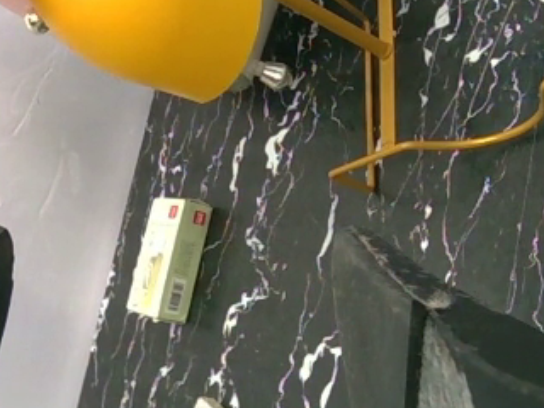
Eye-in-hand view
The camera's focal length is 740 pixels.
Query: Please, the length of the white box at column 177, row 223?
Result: Best guess, 11 cm.
